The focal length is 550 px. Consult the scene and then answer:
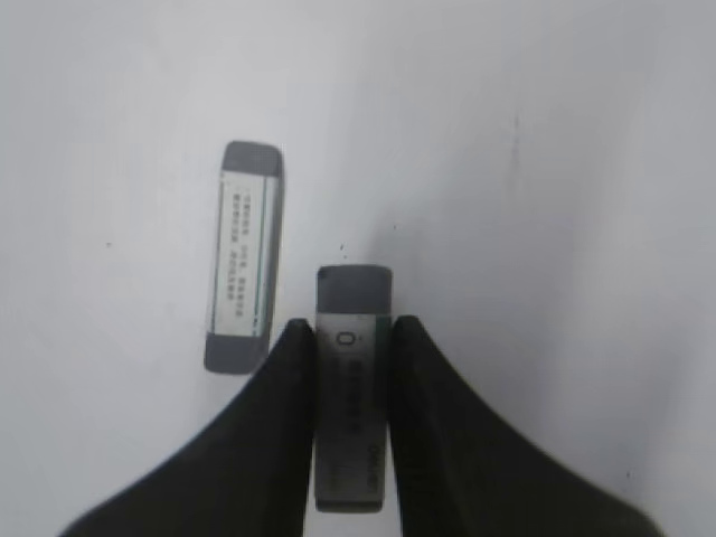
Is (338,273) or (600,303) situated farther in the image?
(600,303)

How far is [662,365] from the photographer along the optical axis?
162 mm

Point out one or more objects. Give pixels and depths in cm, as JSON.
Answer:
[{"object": "grey eraser", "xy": [352, 386], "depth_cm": 10.3}]

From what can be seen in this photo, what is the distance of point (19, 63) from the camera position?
14.0cm

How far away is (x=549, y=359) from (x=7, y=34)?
169mm

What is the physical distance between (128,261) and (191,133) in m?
0.038

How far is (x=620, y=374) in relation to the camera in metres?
0.162

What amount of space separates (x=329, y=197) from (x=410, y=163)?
2.4 centimetres

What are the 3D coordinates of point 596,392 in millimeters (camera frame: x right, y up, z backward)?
(69, -42, -162)

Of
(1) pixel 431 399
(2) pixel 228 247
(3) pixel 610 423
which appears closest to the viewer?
(1) pixel 431 399

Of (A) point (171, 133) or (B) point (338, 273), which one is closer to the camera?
(B) point (338, 273)

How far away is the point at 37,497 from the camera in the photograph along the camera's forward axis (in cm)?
15.6

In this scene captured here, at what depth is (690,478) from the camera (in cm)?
16.7

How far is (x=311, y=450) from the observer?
10.6 centimetres

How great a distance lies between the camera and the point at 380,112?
147mm

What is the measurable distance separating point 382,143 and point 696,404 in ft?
0.397

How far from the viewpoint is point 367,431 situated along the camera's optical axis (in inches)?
4.14

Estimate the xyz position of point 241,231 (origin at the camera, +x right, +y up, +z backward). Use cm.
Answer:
(-3.0, 0.4, -13.9)
